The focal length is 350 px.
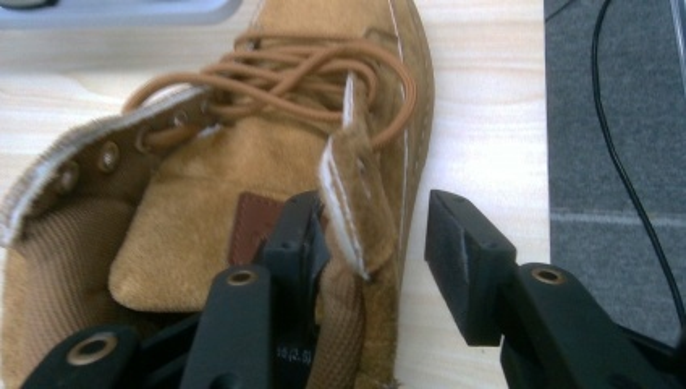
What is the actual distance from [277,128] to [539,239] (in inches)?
5.80

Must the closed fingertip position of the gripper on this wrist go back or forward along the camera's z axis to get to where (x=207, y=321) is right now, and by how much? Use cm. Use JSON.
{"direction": "back", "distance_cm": 5.6}

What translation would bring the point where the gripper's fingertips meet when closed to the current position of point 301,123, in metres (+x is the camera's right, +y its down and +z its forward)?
(-0.025, -0.037, 0.030)

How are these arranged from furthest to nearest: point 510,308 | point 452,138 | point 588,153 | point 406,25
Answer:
1. point 588,153
2. point 452,138
3. point 406,25
4. point 510,308

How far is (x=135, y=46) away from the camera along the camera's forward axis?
0.897 ft

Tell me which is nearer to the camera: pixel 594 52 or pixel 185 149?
pixel 185 149

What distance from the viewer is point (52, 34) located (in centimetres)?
28.9

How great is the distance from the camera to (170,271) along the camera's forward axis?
9.8cm

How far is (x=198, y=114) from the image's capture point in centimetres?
13.0

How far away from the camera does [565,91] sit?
843 mm

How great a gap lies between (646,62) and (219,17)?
3.297ft

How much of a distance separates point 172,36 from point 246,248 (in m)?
0.239

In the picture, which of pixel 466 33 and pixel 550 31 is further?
pixel 550 31

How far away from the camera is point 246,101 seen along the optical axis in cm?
14.1

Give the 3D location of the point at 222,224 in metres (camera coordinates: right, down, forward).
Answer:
(-0.038, 0.009, 0.112)

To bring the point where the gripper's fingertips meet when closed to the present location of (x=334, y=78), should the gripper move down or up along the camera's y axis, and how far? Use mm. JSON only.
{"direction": "up", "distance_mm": 55}

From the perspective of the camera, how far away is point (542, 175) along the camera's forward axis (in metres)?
0.193

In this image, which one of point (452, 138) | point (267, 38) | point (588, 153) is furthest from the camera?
point (588, 153)

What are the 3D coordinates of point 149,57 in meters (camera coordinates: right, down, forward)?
(-0.148, -0.106, 0.269)

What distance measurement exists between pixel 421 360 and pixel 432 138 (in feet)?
0.409

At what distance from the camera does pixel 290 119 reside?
0.467 feet

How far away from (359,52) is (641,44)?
1.041 m

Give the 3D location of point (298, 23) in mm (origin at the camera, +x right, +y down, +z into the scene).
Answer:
(-19, -77, 157)

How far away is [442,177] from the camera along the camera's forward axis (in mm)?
203

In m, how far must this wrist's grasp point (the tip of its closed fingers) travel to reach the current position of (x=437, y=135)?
0.117

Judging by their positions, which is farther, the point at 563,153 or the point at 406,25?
the point at 563,153

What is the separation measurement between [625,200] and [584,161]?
0.387 ft
